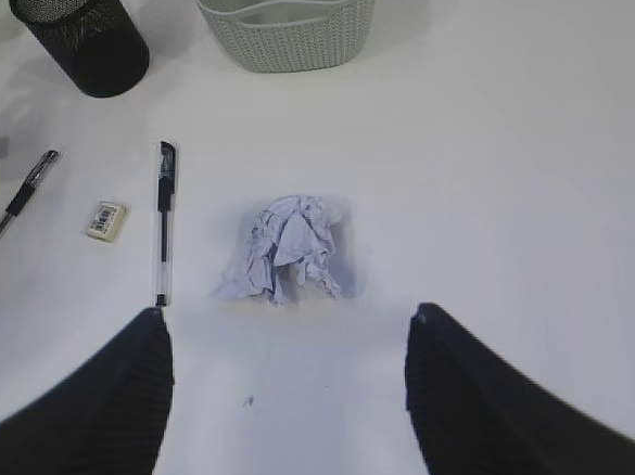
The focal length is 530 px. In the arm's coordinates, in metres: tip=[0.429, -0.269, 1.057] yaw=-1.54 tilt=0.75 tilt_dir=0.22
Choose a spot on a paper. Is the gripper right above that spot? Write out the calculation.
Paper: pixel (288, 248)
Going straight down, the gripper lands at: (344, 361)
Error right in the picture: about -0.036 m
Error up in the picture: about 0.078 m
Picture right, in the arm's axes = (cos(yaw), sin(yaw)) = (cos(-1.54), sin(-1.54)) = (0.031, -1.000)
Picture up, in the arm's axes = (-sin(yaw), cos(yaw)) = (1.000, 0.031)
Move = error right * picture right + error up * picture up = -0.036 * (0.031, -1.000) + 0.078 * (1.000, 0.031) = (0.077, 0.038) m
New position = tip + move = (0.429, -0.269) + (0.077, 0.038) = (0.506, -0.231) m
Distance to move = sqrt(0.077^2 + 0.038^2) = 0.086 m
Lined up (within 0.02 m)? 0.086 >= 0.02, so no
